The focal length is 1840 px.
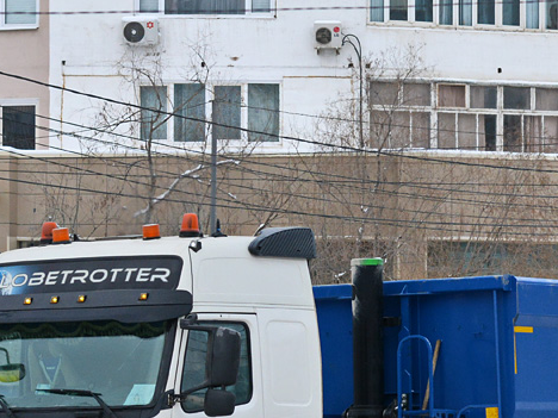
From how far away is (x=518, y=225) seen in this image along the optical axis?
124ft

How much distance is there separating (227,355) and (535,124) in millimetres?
29315

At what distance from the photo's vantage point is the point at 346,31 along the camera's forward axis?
39387 millimetres

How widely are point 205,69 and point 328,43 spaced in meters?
2.71

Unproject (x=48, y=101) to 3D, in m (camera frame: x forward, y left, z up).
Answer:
(40.69, 4.99, 2.32)

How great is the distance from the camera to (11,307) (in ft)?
41.0

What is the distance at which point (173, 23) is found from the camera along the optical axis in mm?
39815

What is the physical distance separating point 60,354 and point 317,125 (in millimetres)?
26763

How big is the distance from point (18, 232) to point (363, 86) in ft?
25.8

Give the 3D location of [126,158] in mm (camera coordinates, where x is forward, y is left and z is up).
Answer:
(38511, 3128, 1028)

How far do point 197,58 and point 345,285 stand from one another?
25155 mm

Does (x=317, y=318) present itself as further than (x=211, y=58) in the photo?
No

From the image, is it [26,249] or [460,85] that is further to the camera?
[460,85]

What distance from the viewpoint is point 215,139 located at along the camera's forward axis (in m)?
33.3

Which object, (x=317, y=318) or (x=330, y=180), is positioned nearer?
(x=317, y=318)

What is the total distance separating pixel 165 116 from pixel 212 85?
1308 mm

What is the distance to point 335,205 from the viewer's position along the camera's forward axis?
37.7 metres

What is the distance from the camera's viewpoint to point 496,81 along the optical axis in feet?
132

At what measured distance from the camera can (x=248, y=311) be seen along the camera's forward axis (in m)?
12.6

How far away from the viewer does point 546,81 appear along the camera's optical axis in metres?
40.5

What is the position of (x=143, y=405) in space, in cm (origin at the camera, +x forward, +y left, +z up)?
(1184, 86, -126)
